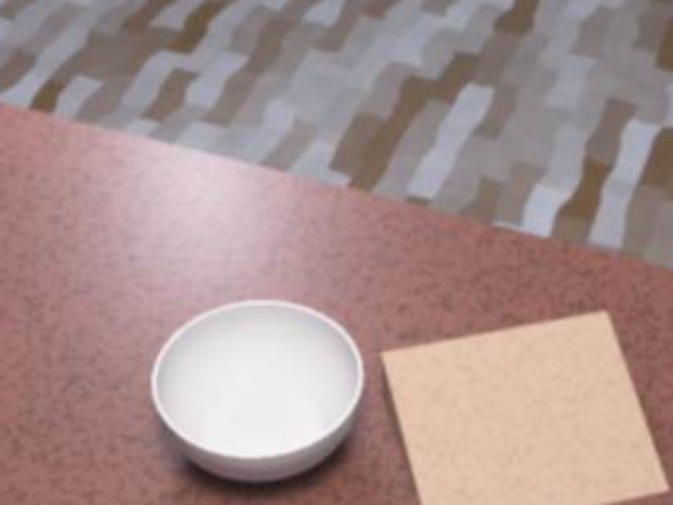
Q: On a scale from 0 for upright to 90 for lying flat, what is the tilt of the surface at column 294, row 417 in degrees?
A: 90
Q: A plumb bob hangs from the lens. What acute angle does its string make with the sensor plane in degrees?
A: 43
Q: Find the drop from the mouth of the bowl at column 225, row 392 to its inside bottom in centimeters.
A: 4.2
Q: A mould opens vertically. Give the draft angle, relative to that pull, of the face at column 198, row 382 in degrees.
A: 39
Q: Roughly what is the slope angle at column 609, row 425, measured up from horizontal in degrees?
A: 18
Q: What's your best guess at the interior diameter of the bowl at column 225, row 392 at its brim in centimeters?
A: 10.5
